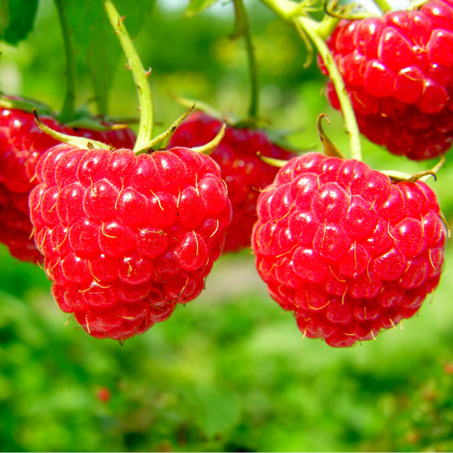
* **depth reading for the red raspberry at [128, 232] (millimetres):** 81
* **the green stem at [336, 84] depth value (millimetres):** 90
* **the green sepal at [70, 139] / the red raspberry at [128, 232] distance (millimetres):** 13
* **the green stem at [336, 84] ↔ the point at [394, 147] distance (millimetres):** 14
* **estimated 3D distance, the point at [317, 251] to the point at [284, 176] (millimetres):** 10
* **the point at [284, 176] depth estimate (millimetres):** 89
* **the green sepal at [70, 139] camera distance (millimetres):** 86
